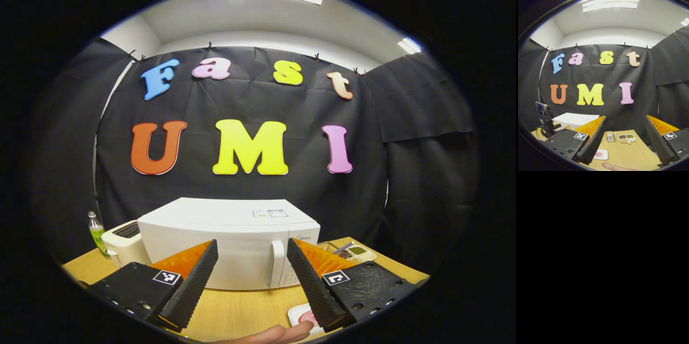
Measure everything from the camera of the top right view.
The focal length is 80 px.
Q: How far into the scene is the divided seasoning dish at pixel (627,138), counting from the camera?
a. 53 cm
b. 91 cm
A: a
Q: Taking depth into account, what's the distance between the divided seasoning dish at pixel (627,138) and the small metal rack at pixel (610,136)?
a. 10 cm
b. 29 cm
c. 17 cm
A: c
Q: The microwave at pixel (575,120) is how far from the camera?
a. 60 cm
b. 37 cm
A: a
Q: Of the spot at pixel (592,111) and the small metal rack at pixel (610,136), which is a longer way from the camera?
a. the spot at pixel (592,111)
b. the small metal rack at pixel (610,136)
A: a
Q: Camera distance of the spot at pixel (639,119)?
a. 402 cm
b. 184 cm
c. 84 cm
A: c
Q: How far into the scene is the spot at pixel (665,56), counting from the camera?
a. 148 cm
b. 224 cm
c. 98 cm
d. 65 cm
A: d
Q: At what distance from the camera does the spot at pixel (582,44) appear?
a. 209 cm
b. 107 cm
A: b
